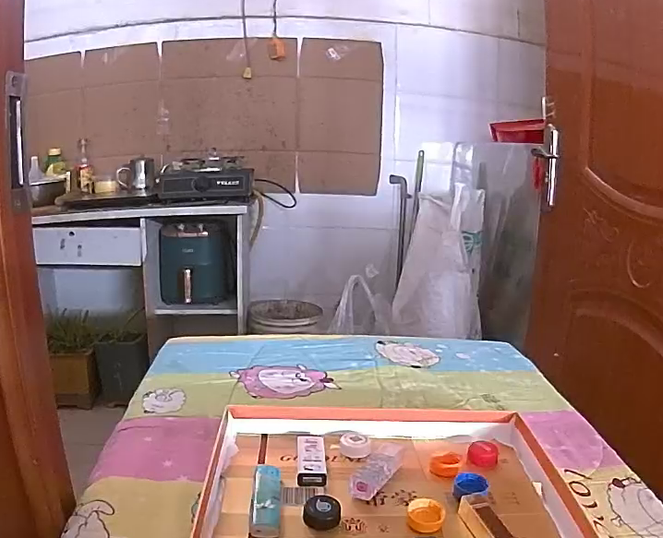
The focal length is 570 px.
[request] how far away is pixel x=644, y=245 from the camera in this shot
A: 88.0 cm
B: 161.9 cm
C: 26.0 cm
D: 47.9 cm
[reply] A: 88.0 cm
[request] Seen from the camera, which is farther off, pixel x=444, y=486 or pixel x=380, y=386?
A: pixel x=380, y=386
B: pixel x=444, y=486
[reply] A: pixel x=380, y=386
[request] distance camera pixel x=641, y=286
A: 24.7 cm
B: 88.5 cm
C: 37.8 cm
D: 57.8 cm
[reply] B: 88.5 cm
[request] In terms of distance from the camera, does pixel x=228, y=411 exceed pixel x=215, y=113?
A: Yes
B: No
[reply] B: No
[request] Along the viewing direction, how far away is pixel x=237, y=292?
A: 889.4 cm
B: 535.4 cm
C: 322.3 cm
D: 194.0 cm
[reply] D: 194.0 cm
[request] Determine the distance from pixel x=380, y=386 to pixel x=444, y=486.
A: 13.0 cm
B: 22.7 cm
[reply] B: 22.7 cm
